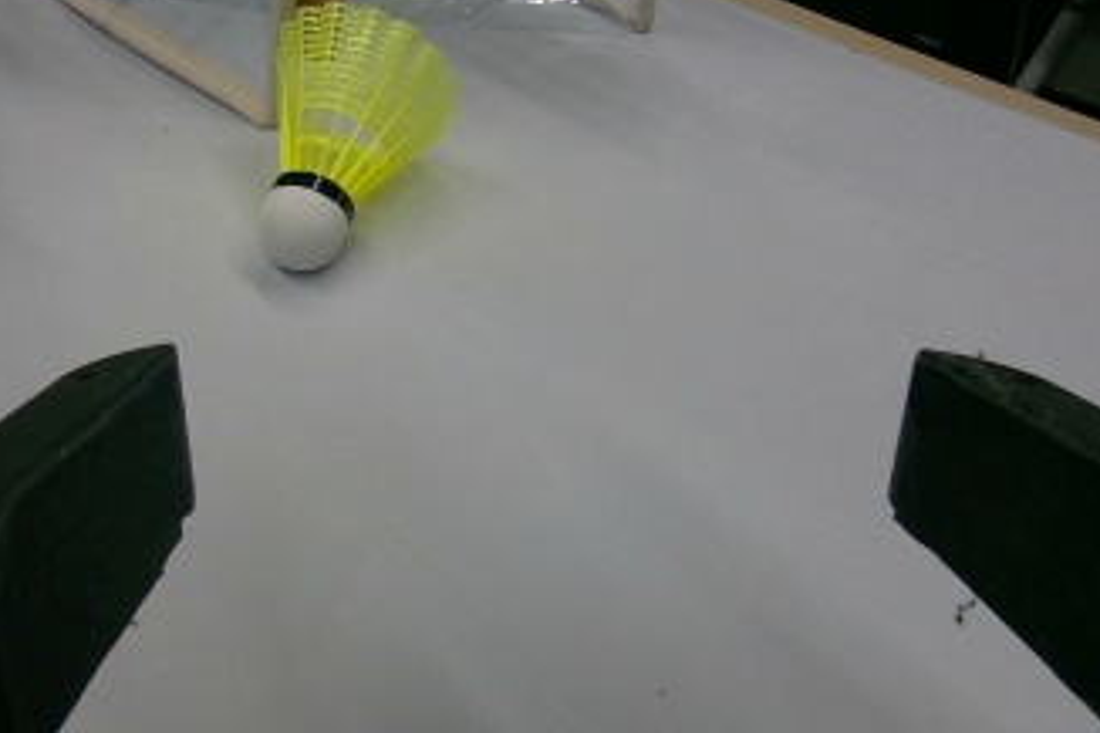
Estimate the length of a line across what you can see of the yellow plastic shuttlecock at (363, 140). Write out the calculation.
Physical size: about 4.8 cm
Edge pixels: (283, 132), (427, 147)
Size in the image = sqrt((427 - 283)^2 + (147 - 132)^2) = 145 px
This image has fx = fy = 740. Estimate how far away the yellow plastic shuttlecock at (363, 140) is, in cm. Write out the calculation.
Depth = focal length * physical size / size in the image = 740 * 4.8 / 145 = 24.5 cm
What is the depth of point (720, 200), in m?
0.279
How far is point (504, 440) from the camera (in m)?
0.189
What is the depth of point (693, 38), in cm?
39.1
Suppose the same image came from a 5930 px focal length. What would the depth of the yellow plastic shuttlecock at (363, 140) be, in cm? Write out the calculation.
Depth = focal length * physical size / size in the image = 5930 * 4.8 / 145 = 196.3 cm
